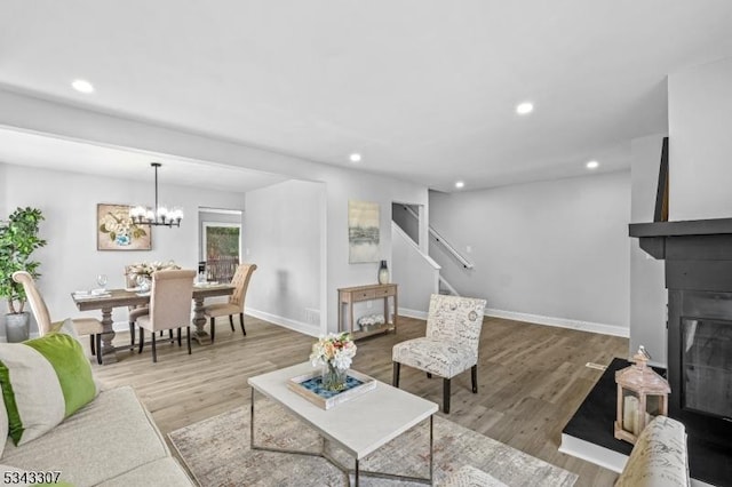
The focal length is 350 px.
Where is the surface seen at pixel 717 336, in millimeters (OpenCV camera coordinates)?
(2107, 558, 2086)

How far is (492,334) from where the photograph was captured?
5.14 meters

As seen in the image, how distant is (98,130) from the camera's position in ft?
9.46

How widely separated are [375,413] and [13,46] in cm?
283

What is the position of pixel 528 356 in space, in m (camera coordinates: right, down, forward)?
(1.95, 1.35, 4.17)

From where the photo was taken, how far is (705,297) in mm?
2078

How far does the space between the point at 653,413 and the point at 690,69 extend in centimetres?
228

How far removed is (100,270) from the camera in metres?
5.40

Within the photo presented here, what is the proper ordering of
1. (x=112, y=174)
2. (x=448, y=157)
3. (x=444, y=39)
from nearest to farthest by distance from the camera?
(x=444, y=39) → (x=448, y=157) → (x=112, y=174)

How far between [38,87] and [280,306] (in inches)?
162

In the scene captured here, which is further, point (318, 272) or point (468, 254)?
point (468, 254)

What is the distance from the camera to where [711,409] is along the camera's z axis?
83.4 inches

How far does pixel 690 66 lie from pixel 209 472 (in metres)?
3.83

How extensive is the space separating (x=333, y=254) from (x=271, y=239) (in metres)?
1.84

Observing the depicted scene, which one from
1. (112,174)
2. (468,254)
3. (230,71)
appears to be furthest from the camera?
(468,254)

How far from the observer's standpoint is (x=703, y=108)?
7.29 ft

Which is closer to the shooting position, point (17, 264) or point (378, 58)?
point (378, 58)

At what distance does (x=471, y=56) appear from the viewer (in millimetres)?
2051

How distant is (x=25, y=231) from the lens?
452 cm

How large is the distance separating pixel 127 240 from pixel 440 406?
5.45 metres

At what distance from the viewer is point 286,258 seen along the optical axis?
576 cm

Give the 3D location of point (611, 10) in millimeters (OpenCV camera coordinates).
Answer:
(1164, -1105, 1652)

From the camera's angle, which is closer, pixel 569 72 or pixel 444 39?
pixel 444 39
